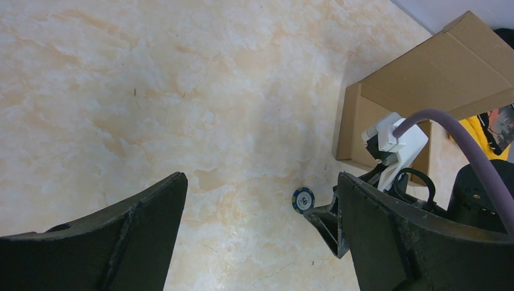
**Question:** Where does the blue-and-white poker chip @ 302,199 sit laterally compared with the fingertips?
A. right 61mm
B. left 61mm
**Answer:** A

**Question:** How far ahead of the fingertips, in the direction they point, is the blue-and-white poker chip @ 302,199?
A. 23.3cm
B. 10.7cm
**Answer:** B

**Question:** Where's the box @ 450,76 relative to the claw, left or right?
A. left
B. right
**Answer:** B

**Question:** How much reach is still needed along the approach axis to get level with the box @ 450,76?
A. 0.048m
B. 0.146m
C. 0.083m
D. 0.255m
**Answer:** D

